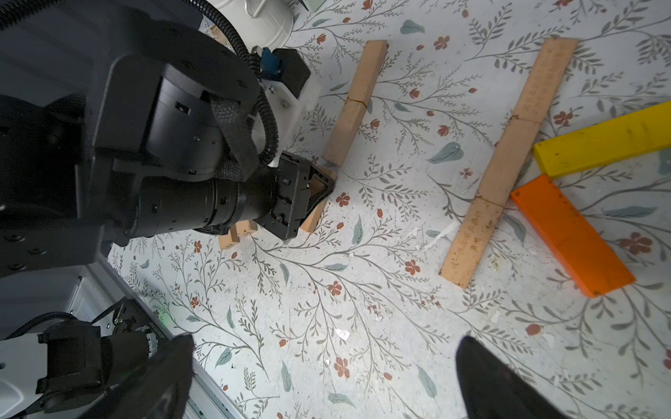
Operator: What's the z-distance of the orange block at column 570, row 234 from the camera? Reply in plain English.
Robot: About 21.4 cm.
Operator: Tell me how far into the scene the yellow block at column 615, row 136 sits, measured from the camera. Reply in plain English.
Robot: I'd say 21.2 cm.
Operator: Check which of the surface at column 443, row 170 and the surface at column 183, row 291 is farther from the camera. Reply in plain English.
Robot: The surface at column 183, row 291, by depth.
